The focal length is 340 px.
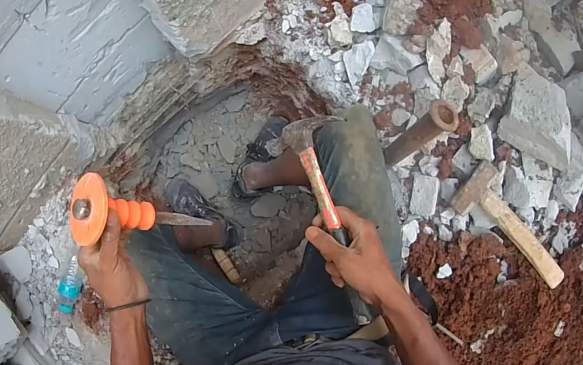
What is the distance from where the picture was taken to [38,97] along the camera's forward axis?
0.46 m

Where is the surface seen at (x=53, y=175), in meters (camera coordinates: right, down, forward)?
(-0.455, -0.022, 0.540)

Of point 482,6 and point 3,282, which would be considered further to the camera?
point 3,282

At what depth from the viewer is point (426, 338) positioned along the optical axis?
14.00 inches

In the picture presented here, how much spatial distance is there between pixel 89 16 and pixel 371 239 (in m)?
0.53

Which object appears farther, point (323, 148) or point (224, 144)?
point (224, 144)

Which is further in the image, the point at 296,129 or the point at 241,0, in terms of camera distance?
the point at 241,0

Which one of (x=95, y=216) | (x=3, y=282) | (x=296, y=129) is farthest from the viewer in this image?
(x=3, y=282)

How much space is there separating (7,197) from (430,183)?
771 millimetres

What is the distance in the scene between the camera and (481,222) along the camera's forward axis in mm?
538

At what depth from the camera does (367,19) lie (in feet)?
1.86

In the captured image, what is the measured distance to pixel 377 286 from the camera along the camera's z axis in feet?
1.20

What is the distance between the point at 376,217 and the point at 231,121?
0.63 metres

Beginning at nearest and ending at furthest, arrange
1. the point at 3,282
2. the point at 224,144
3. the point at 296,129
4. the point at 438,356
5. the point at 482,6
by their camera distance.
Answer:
the point at 438,356 → the point at 296,129 → the point at 482,6 → the point at 3,282 → the point at 224,144

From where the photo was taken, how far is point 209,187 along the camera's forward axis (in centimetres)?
98.4

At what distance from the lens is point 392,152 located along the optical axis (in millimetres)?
524

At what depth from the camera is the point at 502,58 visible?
0.50 meters

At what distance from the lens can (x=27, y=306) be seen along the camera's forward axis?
554mm

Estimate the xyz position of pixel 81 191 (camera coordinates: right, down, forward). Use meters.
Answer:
(-0.220, 0.007, 0.309)

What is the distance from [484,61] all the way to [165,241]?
2.148ft

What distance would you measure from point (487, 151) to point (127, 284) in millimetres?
588

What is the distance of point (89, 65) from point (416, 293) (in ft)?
2.35

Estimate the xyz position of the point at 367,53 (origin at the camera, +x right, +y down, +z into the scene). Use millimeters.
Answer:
(146, -234, 579)
